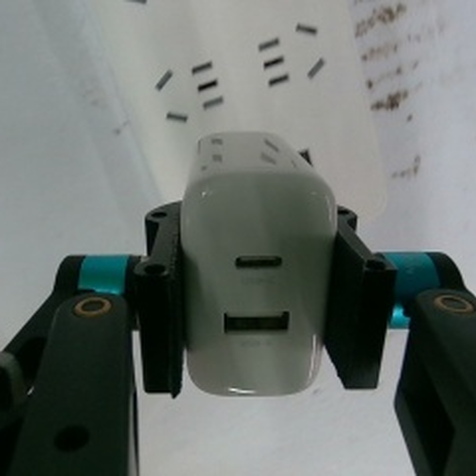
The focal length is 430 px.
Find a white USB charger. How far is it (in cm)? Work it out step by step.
Position in the image: (258, 288)
Opposite edges: (185, 264), (330, 264)
Span in the image = 330 - 185 = 145 px
True span ≈ 3.1 cm
Distance = focal length · true span / span in the image = 430 · 3.1 / 145 = 9.2 cm
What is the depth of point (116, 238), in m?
0.20
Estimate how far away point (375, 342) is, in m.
0.09
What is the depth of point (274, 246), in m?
0.09
